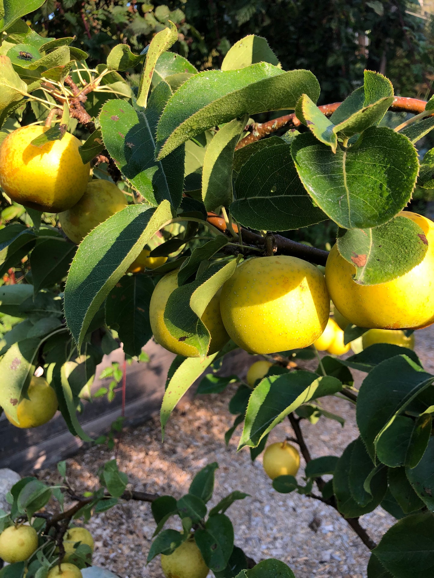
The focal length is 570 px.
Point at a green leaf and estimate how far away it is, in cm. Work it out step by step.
Position in the image: (229, 99)
Edge pixels: (159, 122), (312, 74)
Size in the image = √((312 - 159)² + (122 - 74)²) = 160 px
True size ≈ 8.9 cm
Depth = focal length · true size / size in the image = 570 · 8.9 / 160 = 31.7 cm
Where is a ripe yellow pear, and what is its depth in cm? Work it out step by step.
Position in the image: (274, 304)
Edge pixels: (222, 312), (327, 295)
Size in the image = √((327 - 222)² + (312 - 295)²) = 106 px
True size ≈ 7.1 cm
Depth = focal length · true size / size in the image = 570 · 7.1 / 106 = 38.2 cm
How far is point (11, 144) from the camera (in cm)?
45.0
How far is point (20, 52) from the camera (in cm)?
44.8
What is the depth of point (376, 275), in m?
0.304
